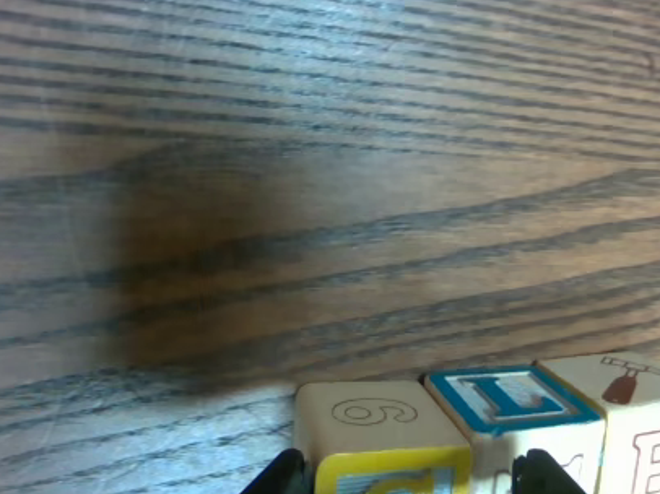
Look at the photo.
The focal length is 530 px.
(1) If the whitish block at pixel [659, 410] and the yellow-faced block at pixel [377, 437] swapped places, would the whitish block at pixel [659, 410] end up farther right in the picture?
[1] no
[2] yes
Solution: [1] no
(2) Which side of the yellow-faced block at pixel [377, 437], right or left from the camera's view, is farther from the whitish block at pixel [659, 410] for a hand to reach in?
[1] left
[2] right
Solution: [1] left
